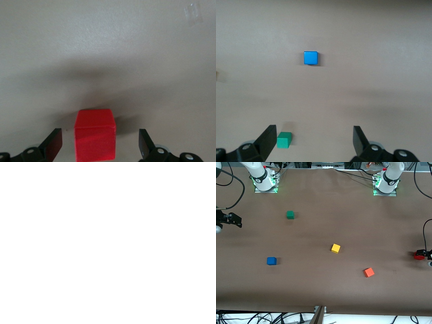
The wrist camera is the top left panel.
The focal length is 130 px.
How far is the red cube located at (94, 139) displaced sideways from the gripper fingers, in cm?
0.7 cm left
